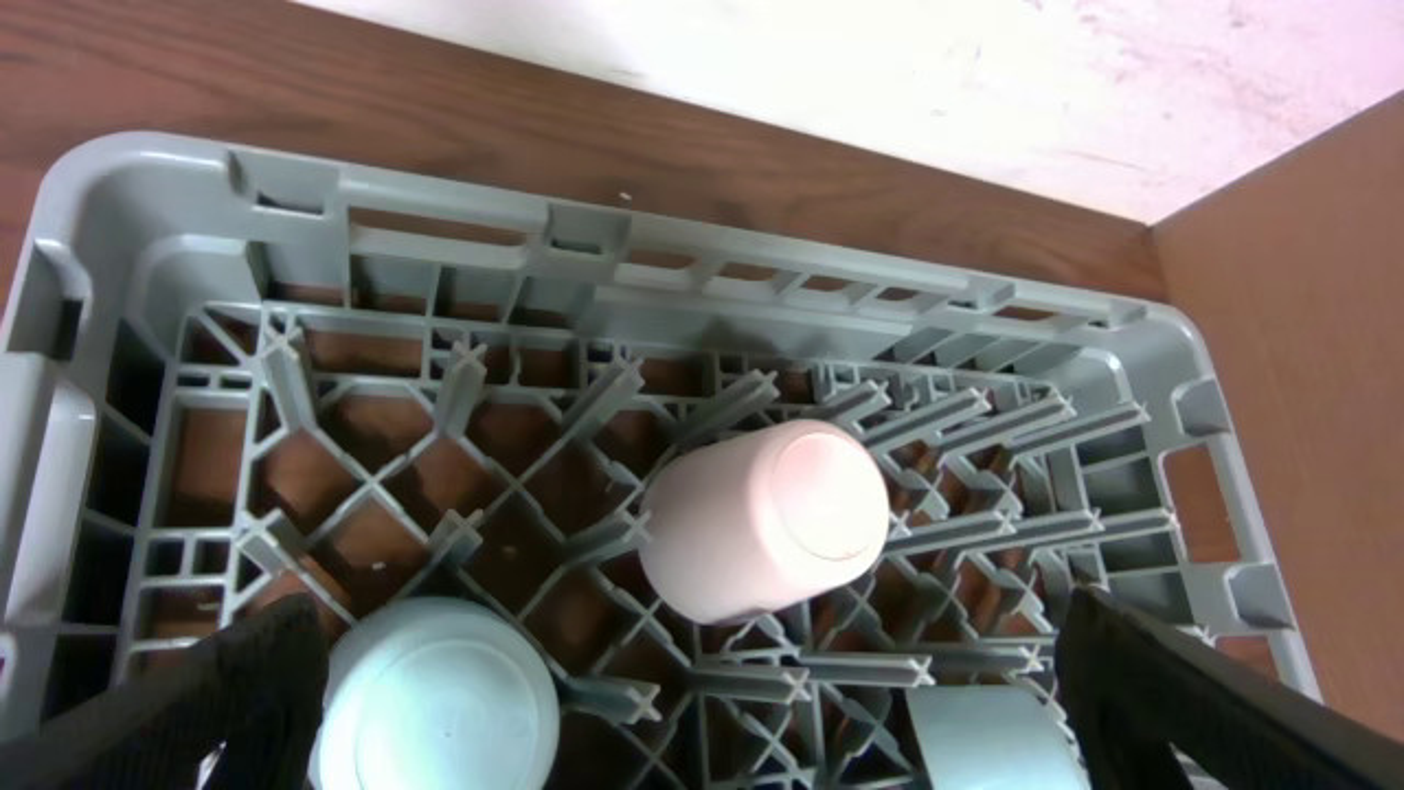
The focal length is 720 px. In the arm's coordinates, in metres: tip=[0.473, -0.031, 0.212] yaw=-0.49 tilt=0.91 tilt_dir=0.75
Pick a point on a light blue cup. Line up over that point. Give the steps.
Light blue cup: pixel (439, 703)
Going straight down, the gripper lands at: (536, 675)
Offset right in the image ~ -0.023 m
Offset up in the image ~ -0.008 m
Image right, in the arm's axes = (cos(yaw), sin(yaw)) = (cos(-0.49), sin(-0.49)) = (0.882, -0.471)
Image up, in the arm's axes = (-sin(yaw), cos(yaw)) = (0.471, 0.882)
Move = offset right * image right + offset up * image up = -0.023 * (0.882, -0.471) + (-0.008) * (0.471, 0.882) = (-0.024, 0.004) m
New position = tip + move = (0.473, -0.031) + (-0.024, 0.004) = (0.449, -0.027) m
Distance to move = sqrt((-0.024)**2 + 0.004**2) = 0.024 m
Lined up already (within 0.02 m)? 0.024 >= 0.02, so no
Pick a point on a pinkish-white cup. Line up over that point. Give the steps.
Pinkish-white cup: pixel (766, 516)
Going straight down, the gripper lands at: (536, 675)
Offset right in the image ~ 0.069 m
Offset up in the image ~ 0.049 m
Image right, in the arm's axes = (cos(yaw), sin(yaw)) = (cos(-0.49), sin(-0.49)) = (0.882, -0.471)
Image up, in the arm's axes = (-sin(yaw), cos(yaw)) = (0.471, 0.882)
Move = offset right * image right + offset up * image up = 0.069 * (0.882, -0.471) + 0.049 * (0.471, 0.882) = (0.084, 0.011) m
New position = tip + move = (0.473, -0.031) + (0.084, 0.011) = (0.557, -0.020) m
Distance to move = sqrt(0.084**2 + 0.011**2) = 0.085 m
Lined up already (within 0.02 m)? 0.085 >= 0.02, so no
